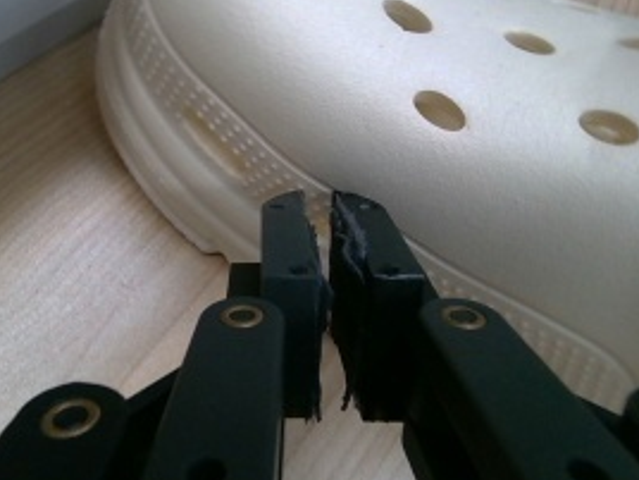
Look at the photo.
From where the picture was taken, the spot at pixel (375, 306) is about 0.078 m away.
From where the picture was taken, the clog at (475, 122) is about 0.099 m away.
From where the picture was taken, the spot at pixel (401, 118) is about 0.097 m away.
